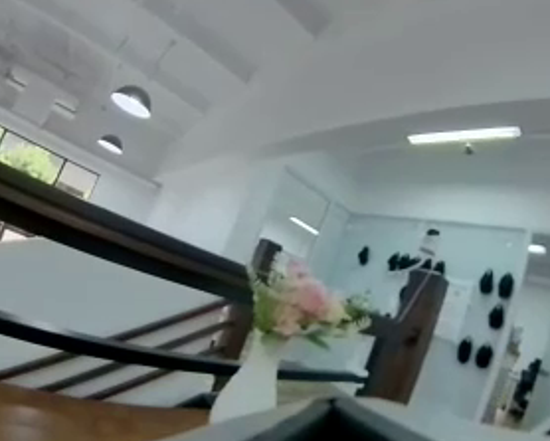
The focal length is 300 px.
<question>What's the distance between the spot at pixel [285, 125] and the spot at pixel [325, 224] in feet? Leave out the unit.</question>
<answer>6.2</answer>
<question>What's the straight distance from the spot at pixel [196, 226] over to the spot at pixel [206, 62] in feet? Leave out the unit.</question>
<answer>7.8</answer>
<question>Is the distance from the camera to the spot at pixel [206, 62] greater than the distance to the spot at pixel [285, 125]? Answer yes or no.</question>
<answer>Yes</answer>
<question>Give me the range from the camera to the spot at pixel [325, 224]. Give it in feet. Leave out the unit.</question>
<answer>14.2</answer>
<question>Is the spot at pixel [125, 18] located more distant from the camera compared to the spot at pixel [531, 329]? Answer yes or no.</question>
<answer>Yes</answer>
